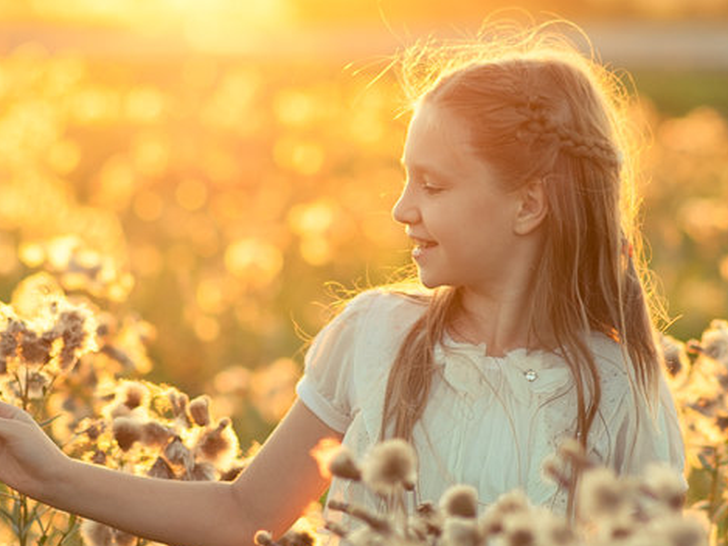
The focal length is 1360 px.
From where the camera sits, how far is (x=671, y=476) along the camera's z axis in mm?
1691

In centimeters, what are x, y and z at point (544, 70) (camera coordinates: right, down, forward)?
(37, -43, 298)

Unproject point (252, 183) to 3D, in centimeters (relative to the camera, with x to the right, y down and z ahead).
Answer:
(-97, -76, 1169)

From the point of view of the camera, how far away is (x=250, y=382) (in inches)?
232

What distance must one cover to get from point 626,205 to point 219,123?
10.2 metres

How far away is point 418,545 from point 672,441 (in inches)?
43.5

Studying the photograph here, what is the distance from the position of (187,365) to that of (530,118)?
434 centimetres

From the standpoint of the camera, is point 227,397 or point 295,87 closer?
point 227,397

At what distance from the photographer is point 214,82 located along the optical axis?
62.5ft

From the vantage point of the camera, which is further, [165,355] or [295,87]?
[295,87]

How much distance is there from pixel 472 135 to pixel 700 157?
11.6m

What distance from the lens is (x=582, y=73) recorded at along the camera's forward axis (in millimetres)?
3062

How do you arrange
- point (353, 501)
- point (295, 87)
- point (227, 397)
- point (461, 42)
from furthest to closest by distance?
point (295, 87)
point (227, 397)
point (461, 42)
point (353, 501)

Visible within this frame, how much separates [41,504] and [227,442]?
1.42 feet

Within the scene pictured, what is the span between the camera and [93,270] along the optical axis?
3.67 metres

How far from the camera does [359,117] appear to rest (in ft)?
43.8

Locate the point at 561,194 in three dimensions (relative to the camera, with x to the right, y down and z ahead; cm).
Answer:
(41, -16, 296)

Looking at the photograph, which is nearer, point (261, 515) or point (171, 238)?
point (261, 515)

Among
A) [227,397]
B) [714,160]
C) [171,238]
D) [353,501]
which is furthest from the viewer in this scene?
[714,160]

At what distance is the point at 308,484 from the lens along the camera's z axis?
2916 mm

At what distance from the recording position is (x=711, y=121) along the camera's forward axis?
1552 cm

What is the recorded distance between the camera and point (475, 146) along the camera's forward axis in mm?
2870

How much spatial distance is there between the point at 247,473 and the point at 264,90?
616 inches
